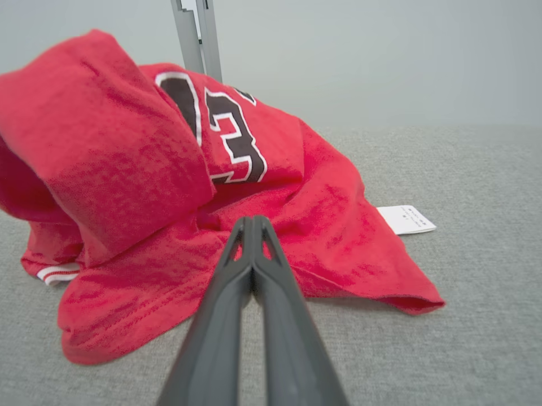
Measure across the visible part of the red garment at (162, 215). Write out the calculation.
Real size ≈ 23.8 cm
Edge pixels: (36, 275), (324, 140)
Apparent size = √((324 − 36)² + (275 − 140)²) = 318 px
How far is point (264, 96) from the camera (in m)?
0.62
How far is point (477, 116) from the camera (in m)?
0.59
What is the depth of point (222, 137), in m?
0.17
